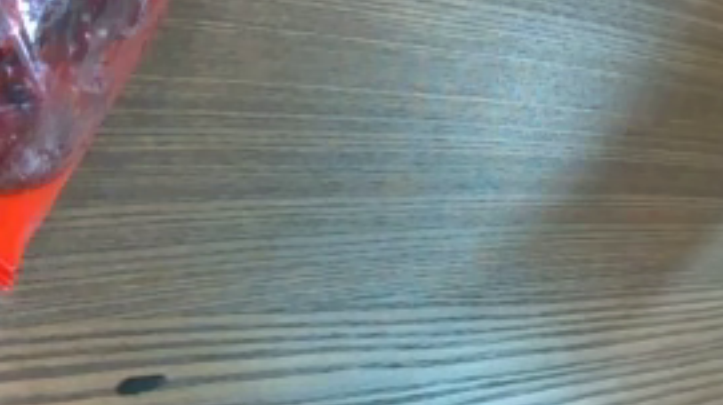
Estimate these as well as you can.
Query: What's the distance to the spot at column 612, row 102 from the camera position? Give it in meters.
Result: 0.320 metres
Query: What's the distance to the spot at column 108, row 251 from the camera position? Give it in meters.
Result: 0.242 metres
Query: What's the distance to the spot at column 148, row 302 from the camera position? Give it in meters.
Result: 0.252 metres
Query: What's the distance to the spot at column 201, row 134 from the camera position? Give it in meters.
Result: 0.244 metres
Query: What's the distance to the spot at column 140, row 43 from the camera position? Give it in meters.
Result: 0.193 metres
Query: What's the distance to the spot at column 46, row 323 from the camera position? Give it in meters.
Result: 0.240 metres
